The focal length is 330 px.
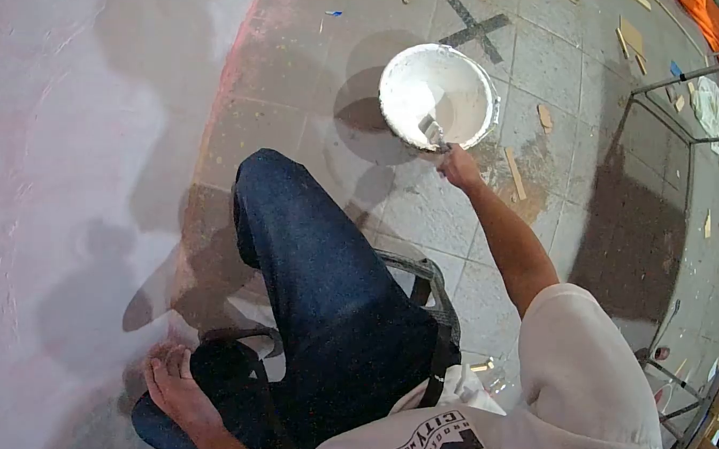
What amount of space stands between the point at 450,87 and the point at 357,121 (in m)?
0.308

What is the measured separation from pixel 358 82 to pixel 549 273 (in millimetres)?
810

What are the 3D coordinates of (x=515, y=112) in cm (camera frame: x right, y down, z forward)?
(53.4, -37.7, 97.6)

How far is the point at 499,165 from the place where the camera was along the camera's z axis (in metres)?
0.979

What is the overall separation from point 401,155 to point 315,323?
66.0 cm

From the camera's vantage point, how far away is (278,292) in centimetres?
47.5

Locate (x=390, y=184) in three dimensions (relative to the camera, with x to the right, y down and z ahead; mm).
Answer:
(93, -121, 981)

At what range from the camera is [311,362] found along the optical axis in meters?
0.448

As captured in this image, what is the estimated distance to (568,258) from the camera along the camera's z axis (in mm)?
996

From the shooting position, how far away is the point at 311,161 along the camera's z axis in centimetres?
98.6

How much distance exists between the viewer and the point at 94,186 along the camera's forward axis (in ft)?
1.731

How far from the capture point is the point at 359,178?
97.7 centimetres

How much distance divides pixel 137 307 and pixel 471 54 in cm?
132.6

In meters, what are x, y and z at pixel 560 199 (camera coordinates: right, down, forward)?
(0.706, -0.090, 0.994)

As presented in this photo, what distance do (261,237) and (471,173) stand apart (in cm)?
41.6

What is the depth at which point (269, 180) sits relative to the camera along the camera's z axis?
457 millimetres

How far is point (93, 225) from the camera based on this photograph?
0.560m

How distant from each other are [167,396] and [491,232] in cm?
55.8
